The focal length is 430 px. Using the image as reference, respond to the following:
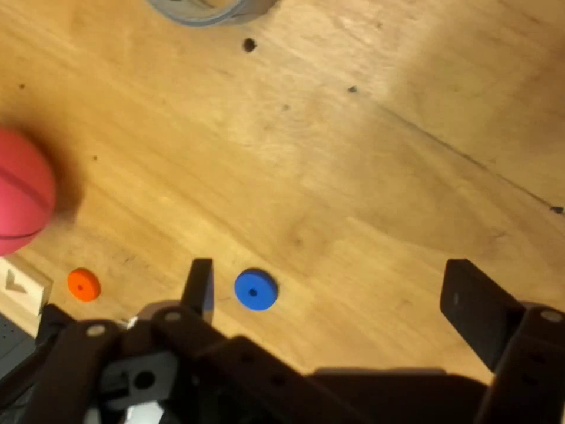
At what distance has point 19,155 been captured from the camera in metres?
0.338

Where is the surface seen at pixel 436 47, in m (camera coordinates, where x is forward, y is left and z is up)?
(0.262, -0.089, 0.096)

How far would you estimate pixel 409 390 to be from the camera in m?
0.091

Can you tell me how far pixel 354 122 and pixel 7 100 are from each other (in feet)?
1.066

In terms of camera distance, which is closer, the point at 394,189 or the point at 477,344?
the point at 477,344

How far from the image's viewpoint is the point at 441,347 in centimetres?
34.2

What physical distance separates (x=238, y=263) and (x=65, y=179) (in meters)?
0.190

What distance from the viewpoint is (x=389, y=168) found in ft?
0.981

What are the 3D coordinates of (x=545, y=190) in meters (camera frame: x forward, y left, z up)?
(0.274, -0.158, 0.013)

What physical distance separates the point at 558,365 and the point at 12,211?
14.26 inches

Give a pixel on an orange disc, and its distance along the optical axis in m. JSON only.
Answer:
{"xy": [84, 284], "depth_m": 0.439}

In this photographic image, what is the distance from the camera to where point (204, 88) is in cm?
32.0

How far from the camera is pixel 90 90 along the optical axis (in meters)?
0.355

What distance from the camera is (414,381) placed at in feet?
0.309

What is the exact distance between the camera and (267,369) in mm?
86

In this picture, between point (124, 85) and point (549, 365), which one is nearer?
point (549, 365)

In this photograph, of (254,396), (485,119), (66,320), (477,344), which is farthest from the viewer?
(66,320)

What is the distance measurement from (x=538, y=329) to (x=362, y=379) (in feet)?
0.163

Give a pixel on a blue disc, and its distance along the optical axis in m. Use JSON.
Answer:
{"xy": [255, 289], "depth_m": 0.368}
